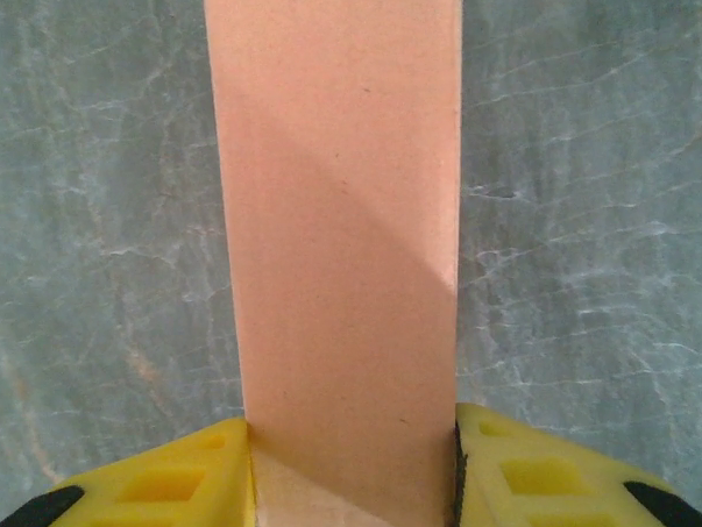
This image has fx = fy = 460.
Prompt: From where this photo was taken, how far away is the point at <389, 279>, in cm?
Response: It's about 7.7 cm away.

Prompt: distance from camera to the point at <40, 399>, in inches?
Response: I'd say 10.5 in.

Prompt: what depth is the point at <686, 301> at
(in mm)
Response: The camera is 154 mm from the point at <686, 301>.

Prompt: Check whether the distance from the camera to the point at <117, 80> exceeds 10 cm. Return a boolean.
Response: True

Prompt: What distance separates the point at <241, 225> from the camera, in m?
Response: The camera is 0.078 m from the point at <241, 225>.

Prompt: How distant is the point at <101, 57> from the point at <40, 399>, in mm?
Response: About 198 mm.

